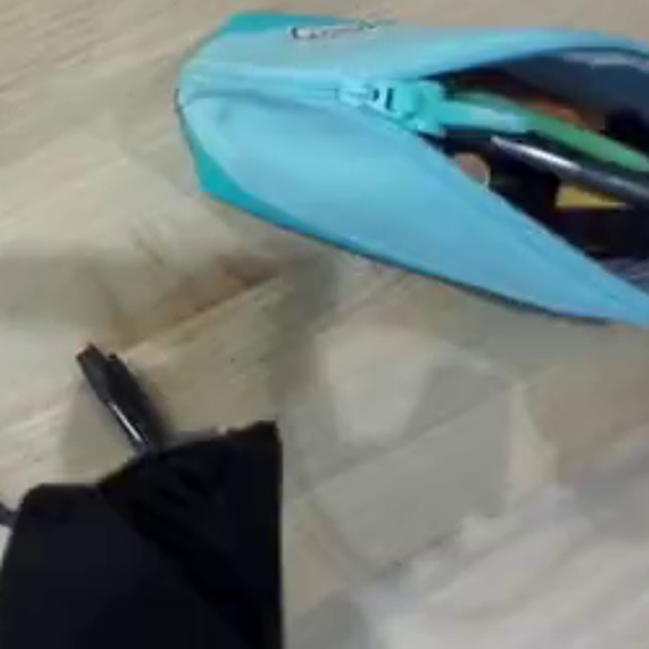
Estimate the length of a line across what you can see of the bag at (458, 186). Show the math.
Actual size ≈ 9.5 cm
Edge pixels: (432, 273), (506, 29)
Size in the image = sqrt((506 - 432)^2 + (273 - 29)^2) = 255 px
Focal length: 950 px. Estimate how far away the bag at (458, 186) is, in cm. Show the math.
Depth = focal length * actual size / size in the image = 950 * 9.5 / 255 = 35.4 cm
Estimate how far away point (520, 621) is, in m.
0.436
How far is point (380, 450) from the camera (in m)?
0.423
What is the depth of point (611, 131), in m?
0.395
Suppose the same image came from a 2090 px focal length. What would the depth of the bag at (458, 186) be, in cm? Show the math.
Depth = focal length * actual size / size in the image = 2090 * 9.5 / 255 = 77.9 cm
